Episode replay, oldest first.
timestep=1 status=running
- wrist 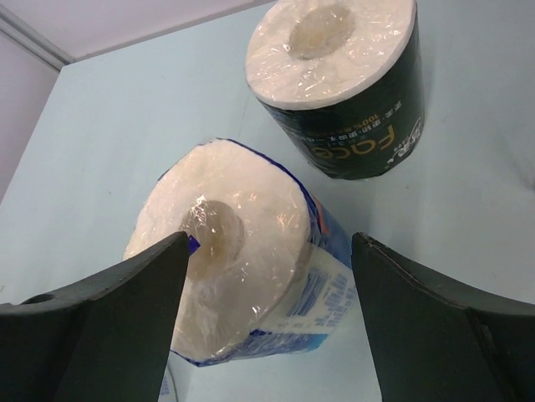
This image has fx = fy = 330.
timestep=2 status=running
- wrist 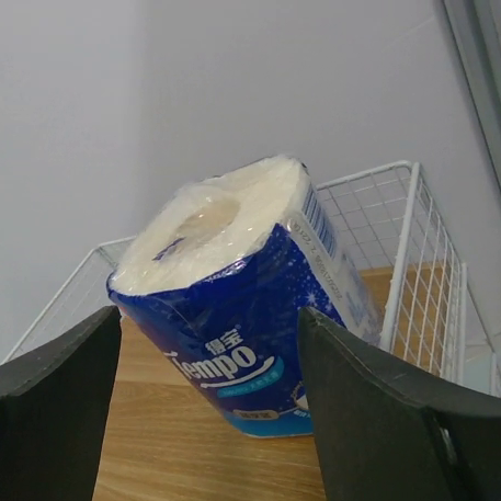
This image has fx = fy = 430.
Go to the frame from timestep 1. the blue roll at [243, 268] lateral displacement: Left 1.1 cm
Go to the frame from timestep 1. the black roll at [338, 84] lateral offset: Right 3.6 cm
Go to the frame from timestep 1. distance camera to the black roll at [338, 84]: 16.8 cm
